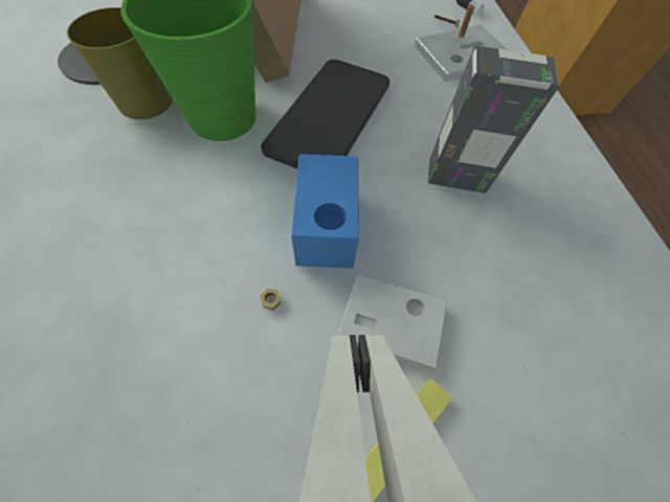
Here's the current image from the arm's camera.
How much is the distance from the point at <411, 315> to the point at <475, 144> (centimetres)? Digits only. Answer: 13.3
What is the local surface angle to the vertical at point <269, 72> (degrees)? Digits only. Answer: 0
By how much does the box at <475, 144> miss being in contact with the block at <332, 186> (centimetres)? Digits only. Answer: 6.6
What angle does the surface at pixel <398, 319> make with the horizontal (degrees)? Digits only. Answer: 0
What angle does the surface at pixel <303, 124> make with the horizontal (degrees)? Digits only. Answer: 0
